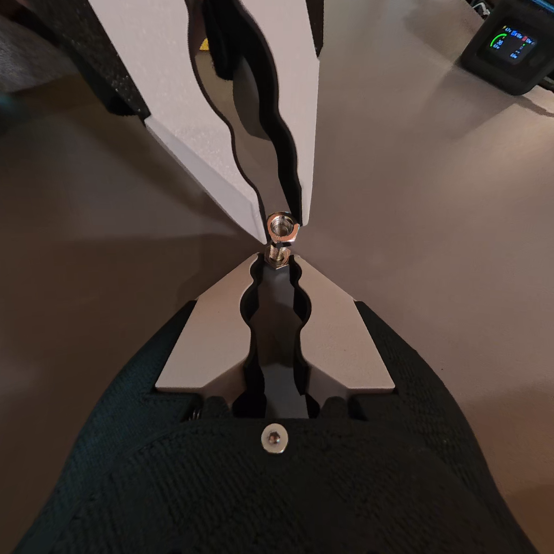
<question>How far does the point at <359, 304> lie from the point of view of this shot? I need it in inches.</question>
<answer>~3.7 in.</answer>
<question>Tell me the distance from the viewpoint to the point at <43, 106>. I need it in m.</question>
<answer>~0.172 m.</answer>
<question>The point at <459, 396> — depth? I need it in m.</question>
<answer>~0.143 m.</answer>
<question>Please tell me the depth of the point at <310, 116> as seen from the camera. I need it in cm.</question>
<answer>~9.4 cm.</answer>
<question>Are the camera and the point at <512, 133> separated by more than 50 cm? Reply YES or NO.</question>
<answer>NO.</answer>
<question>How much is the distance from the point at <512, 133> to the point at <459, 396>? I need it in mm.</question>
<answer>~249 mm.</answer>
